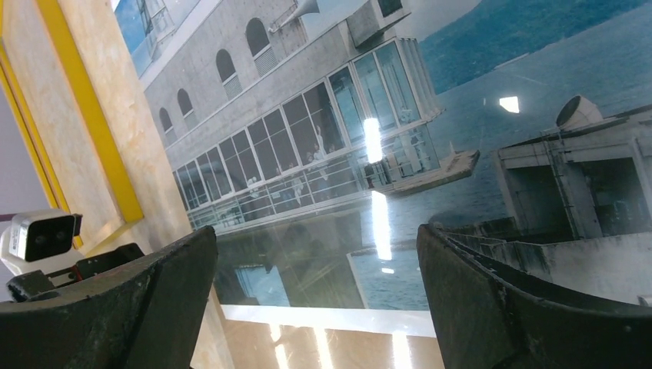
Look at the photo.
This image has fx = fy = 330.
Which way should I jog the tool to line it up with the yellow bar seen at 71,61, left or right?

left

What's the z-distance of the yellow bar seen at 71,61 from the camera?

about 0.369 m

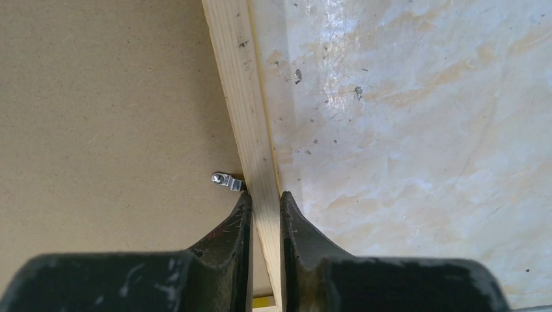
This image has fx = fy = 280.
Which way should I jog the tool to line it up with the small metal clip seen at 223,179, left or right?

left

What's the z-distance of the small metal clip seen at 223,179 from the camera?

about 0.153 m

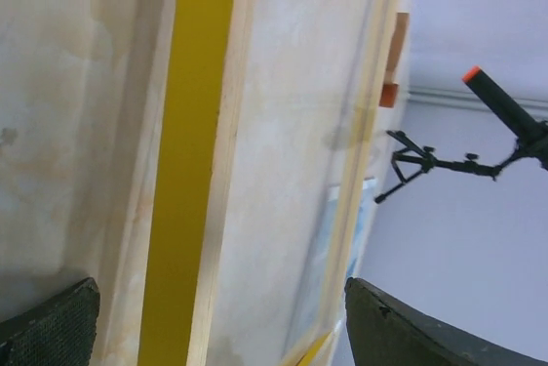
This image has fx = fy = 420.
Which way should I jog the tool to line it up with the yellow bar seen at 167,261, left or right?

left

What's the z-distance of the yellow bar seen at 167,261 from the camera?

about 0.137 m

